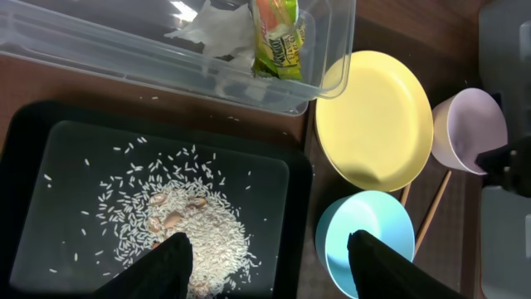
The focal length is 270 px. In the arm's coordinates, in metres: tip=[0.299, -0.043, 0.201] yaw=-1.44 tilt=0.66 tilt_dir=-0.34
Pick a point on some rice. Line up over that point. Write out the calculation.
Rice: at (191, 224)
Going straight down, the gripper lands at: (202, 202)
Error right in the image ≈ -0.011 m
Error up in the image ≈ -0.022 m
Image right, in the arm's axes = (cos(yaw), sin(yaw)) = (cos(-1.44), sin(-1.44)) = (0.130, -0.991)
Image up, in the arm's axes = (-sin(yaw), cos(yaw)) = (0.991, 0.130)
Move = error right * image right + error up * image up = -0.011 * (0.130, -0.991) + (-0.022) * (0.991, 0.130) = (-0.023, 0.008) m
Target = tip + move = (0.299, -0.043) + (-0.023, 0.008) = (0.276, -0.035) m
Length of the move = sqrt((-0.023)^2 + 0.008^2) = 0.024 m
Already lined up (within 0.02 m)? 0.024 >= 0.02, so no
